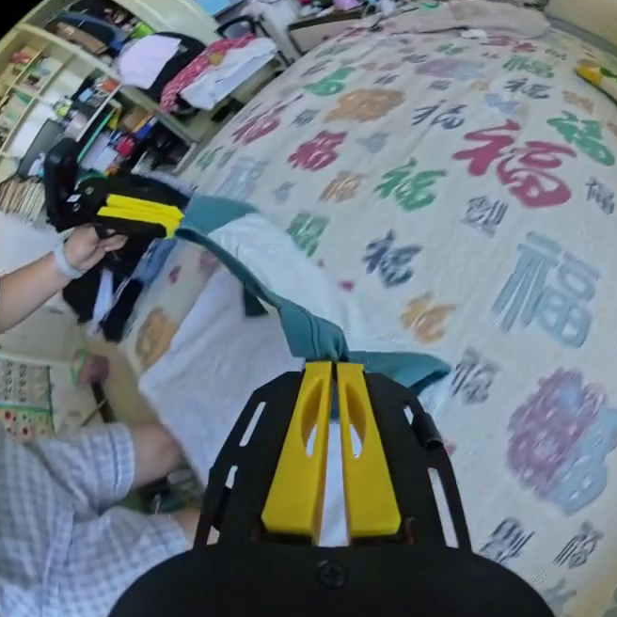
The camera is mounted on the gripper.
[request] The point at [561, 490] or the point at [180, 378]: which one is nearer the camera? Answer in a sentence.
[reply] The point at [561, 490] is closer.
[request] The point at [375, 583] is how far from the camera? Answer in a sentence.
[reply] I'd estimate 3.0 cm.
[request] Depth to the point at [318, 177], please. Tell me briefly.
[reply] 38.7 cm from the camera.
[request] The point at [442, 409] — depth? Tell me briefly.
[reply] 21.5 cm, roughly.
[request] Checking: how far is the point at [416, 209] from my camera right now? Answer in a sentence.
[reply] That's 29.5 cm.
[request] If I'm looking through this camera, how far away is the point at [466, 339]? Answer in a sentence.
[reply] Its depth is about 22.6 cm.
